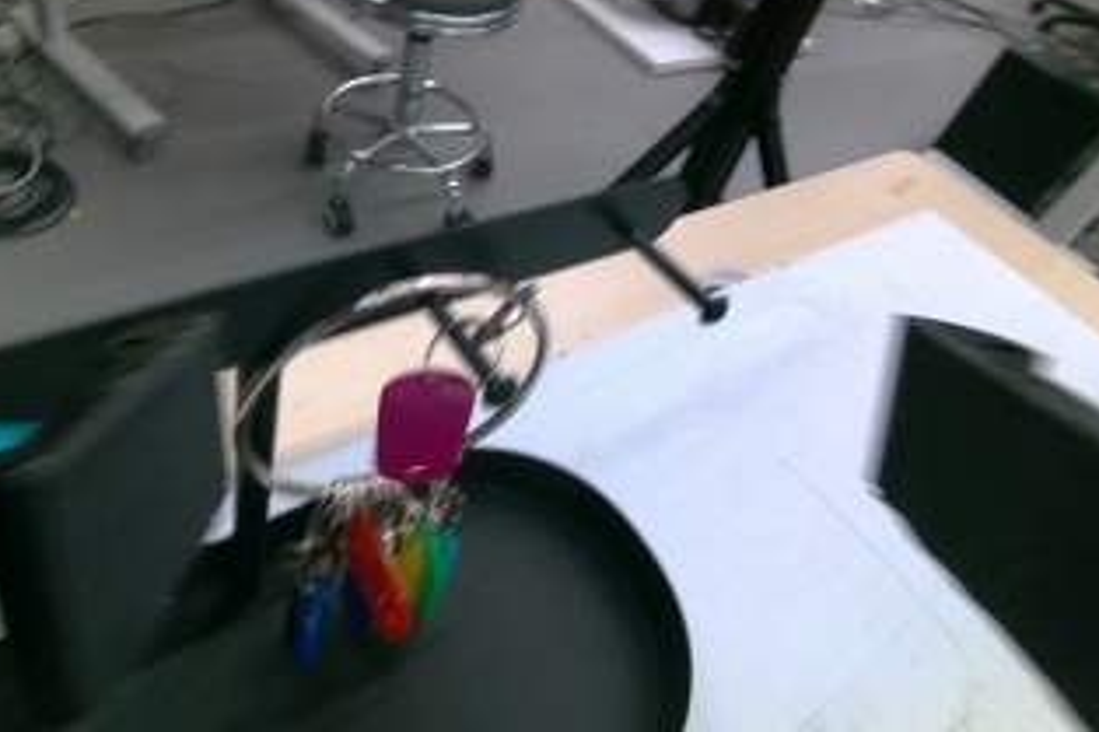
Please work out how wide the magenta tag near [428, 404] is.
19 mm
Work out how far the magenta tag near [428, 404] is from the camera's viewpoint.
167 mm
